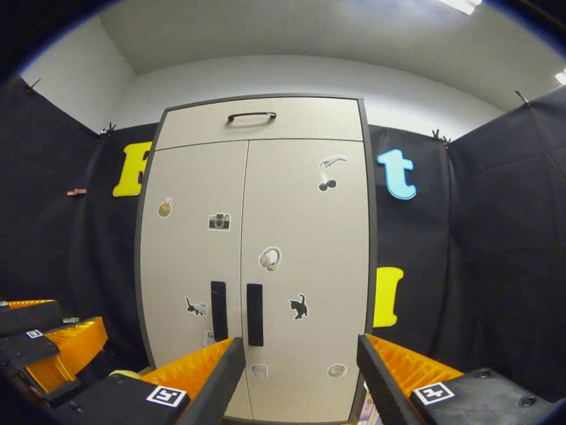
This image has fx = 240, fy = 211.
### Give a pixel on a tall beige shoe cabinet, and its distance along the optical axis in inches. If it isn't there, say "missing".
<261, 186>, 18.8 inches

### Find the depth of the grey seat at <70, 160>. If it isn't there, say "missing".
missing

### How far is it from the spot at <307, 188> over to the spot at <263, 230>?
5.1 inches

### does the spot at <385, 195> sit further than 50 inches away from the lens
no

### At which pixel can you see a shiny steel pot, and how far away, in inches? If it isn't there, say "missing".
missing

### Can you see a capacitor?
no

